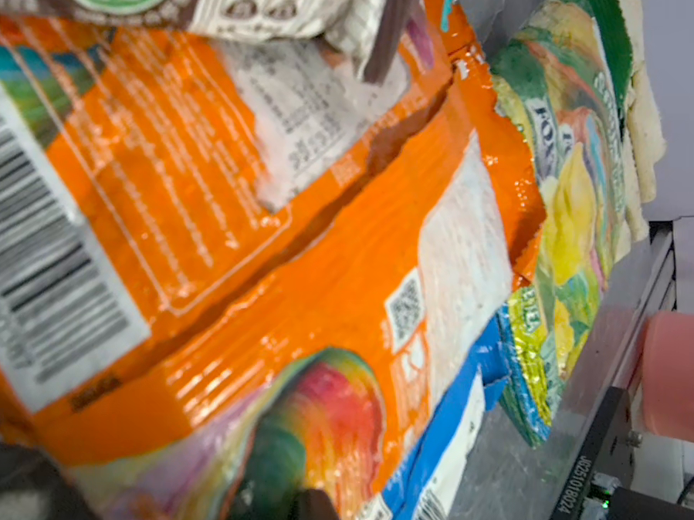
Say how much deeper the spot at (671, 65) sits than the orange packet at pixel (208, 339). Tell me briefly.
Looks like 0.422m.

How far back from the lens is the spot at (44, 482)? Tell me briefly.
Its depth is about 0.086m.

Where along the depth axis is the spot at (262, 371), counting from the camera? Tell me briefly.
The camera is 0.078m from the spot at (262, 371).

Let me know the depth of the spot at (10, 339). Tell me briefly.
It's about 0.059m away.

